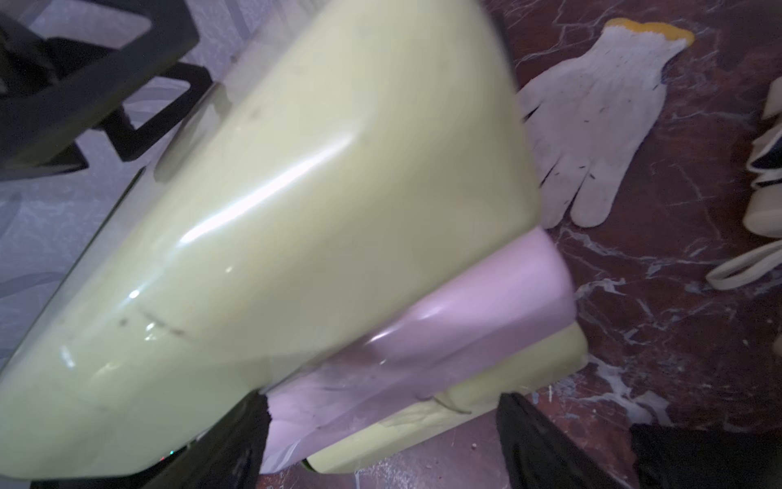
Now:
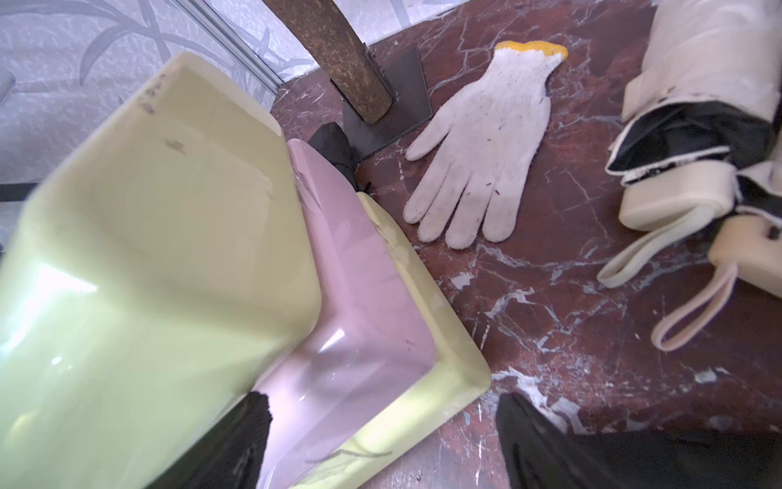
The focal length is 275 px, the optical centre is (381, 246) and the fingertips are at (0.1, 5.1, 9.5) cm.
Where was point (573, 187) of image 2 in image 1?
[683, 182]
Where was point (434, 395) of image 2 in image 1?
[531, 364]
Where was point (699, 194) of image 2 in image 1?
out of view
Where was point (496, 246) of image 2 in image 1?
[584, 231]
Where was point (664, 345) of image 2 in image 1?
out of view
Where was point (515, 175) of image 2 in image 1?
[616, 161]
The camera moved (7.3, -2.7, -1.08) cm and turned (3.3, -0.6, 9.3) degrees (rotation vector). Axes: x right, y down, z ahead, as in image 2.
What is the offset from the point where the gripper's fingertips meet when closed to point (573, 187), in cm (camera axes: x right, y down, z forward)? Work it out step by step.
In image 1: (683, 182)
Lens distortion: small
Corrected for the turn = (683, 182) rotated by (-3.3, 0.6, -9.3) degrees = (671, 150)
Shift in x = 671 - 573 = 98 px
Pixels from centre = 671 - 381 = 290 px
Depth = (focal length · move right - pixels from centre · move ahead) / shift = (275 · 7.3 - 290 · (-1.08)) / 98 = (2007.5 - (-313.2)) / 98 = 2320.7 / 98 = 23.7 cm
Right of the camera ≈ 16.6 cm
Down from the camera ≈ -4.8 cm
Offset = (right, down, depth) - fingertips = (16.6, -4.8, 23.7) - (0.1, 5.1, 9.5) = (16.5, -9.9, 14.2) cm
Would closing now pinch that exact spot? no
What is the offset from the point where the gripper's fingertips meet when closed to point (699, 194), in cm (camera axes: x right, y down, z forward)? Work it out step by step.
In image 1: out of view, so can't triangulate
Depth by eye ≈ 15.3 cm
Right of the camera ≈ 17.7 cm
Down from the camera ≈ -2.7 cm
Offset = (right, down, depth) - fingertips = (17.7, -2.7, 15.3) - (0.1, 5.1, 9.5) = (17.6, -7.8, 5.8) cm
Would closing now pinch that exact spot? no
